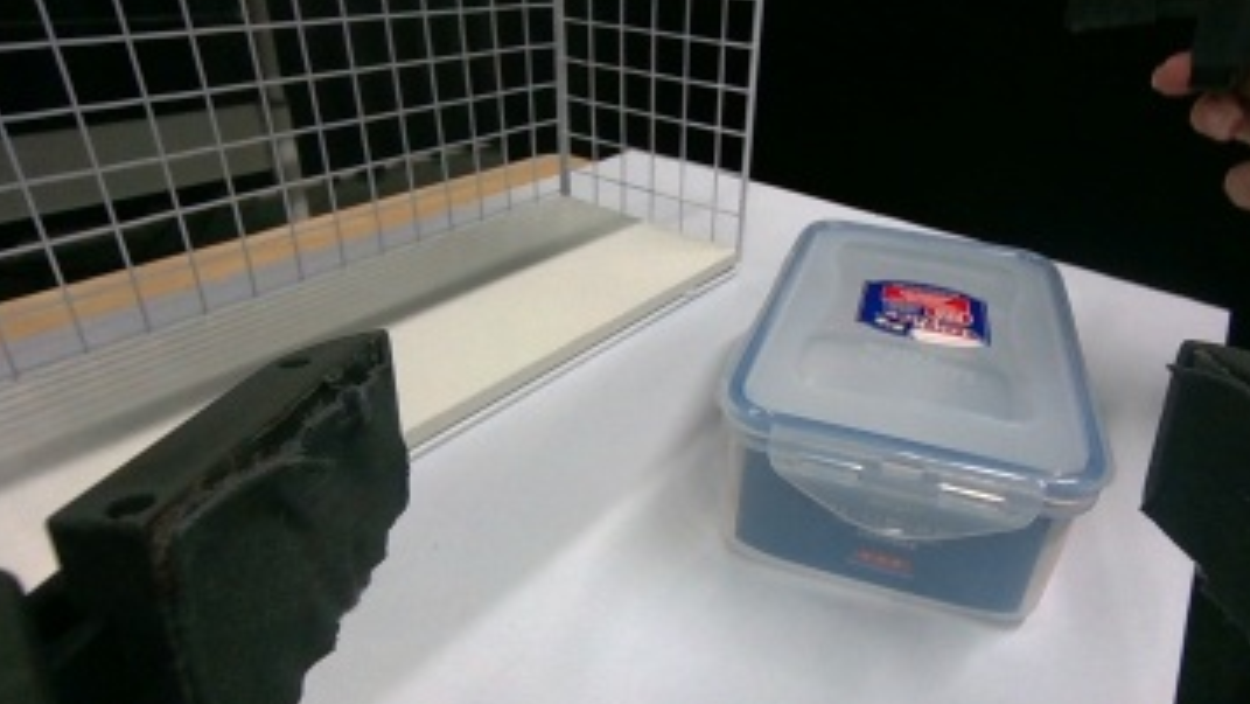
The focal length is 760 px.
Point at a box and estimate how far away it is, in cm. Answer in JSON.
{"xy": [915, 408], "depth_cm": 25.7}
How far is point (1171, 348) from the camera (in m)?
0.442
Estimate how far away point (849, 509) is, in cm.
25.3
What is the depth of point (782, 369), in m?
0.272
